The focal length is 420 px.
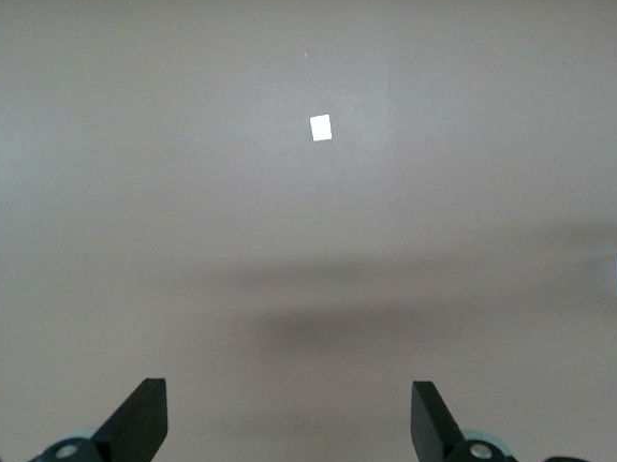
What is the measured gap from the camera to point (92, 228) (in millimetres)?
571

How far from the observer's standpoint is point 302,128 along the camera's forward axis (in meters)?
0.53

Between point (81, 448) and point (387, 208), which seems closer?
point (81, 448)

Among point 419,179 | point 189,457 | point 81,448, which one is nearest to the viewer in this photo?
point 81,448

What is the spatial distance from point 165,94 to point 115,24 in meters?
0.11

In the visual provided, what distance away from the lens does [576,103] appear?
50.4cm

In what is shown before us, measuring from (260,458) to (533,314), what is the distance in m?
0.44

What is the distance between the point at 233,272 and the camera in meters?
0.57

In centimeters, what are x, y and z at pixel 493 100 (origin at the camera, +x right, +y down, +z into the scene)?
(23.0, -16.3, 51.1)

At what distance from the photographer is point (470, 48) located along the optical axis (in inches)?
19.81

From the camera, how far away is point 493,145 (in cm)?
51.9

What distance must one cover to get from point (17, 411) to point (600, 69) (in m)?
0.92

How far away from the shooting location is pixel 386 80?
0.52 metres

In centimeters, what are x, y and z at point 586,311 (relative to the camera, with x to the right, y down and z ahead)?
(37.1, 10.7, 54.2)

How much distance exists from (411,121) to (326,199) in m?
0.15

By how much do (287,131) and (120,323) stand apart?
1.165 ft

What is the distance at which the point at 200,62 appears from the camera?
52.8cm

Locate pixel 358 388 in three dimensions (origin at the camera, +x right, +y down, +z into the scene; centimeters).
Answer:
(7.1, 22.1, 57.9)

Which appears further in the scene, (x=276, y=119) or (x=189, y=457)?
(x=189, y=457)

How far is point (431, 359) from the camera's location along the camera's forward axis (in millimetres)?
566

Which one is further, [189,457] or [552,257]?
[189,457]

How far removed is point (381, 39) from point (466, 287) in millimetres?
337

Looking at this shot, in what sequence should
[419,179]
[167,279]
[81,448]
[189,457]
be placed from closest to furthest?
[81,448] → [419,179] → [167,279] → [189,457]
